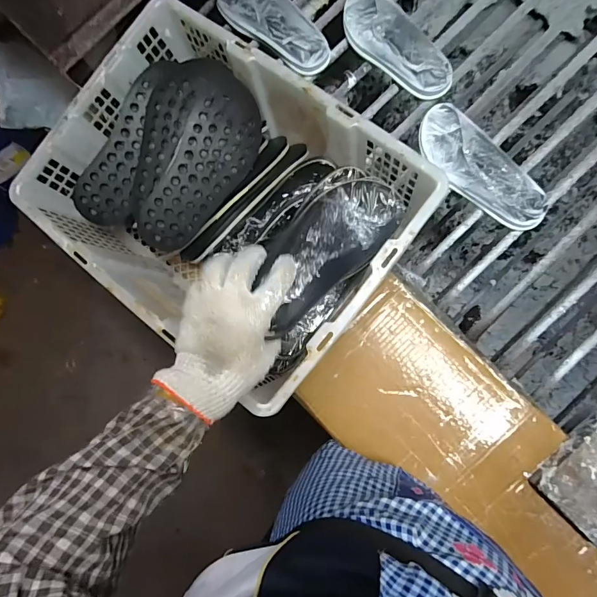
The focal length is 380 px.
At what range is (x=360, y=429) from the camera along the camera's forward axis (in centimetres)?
57.4

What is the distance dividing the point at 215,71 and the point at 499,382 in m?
0.607

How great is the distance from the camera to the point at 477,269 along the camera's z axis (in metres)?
0.625

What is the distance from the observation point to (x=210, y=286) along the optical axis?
0.381m

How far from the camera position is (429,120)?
0.649 metres

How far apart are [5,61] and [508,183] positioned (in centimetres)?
91.6

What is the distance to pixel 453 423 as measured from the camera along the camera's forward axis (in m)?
0.548

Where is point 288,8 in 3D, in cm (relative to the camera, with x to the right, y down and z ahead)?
(-1.7, -54.0, 74.8)

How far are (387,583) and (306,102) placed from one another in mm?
510

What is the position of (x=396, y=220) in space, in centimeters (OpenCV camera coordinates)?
(12.4, -9.6, 48.2)

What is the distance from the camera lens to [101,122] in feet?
1.932

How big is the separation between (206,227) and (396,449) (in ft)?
1.447

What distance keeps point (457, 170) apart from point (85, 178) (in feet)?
1.878

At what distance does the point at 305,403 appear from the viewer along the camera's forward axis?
0.592 m

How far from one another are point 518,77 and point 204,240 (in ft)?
3.343

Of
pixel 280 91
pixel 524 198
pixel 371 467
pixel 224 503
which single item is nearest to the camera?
pixel 371 467

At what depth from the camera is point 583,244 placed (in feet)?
3.757

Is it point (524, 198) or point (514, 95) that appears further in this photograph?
point (514, 95)

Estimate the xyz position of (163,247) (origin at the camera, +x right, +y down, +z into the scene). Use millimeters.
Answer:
(-196, -73, 571)

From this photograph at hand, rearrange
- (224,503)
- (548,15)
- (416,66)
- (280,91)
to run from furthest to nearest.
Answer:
(224,503) > (548,15) > (416,66) > (280,91)

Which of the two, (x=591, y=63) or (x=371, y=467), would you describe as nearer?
(x=371, y=467)

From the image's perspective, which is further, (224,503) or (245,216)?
(224,503)

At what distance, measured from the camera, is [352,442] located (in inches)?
22.60
